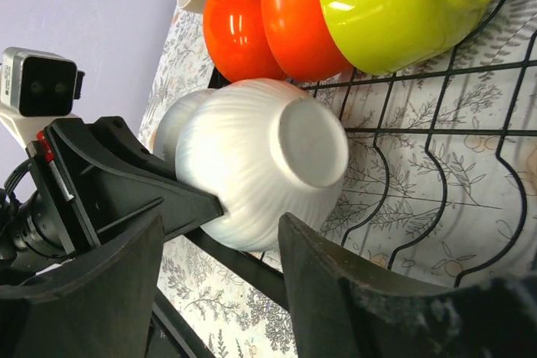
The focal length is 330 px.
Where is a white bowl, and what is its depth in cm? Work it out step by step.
Pixel: (262, 151)
Opposite edges: (200, 189), (342, 128)
Apparent size = sqrt((342 - 200)**2 + (189 - 128)**2) = 155 px
True size ~ 9.0 cm
Distance from the camera = focal length * true size / apparent size = 330 * 9.0 / 155 = 19.2 cm
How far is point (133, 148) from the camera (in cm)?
23.0
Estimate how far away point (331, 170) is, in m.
0.190
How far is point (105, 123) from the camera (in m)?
0.237
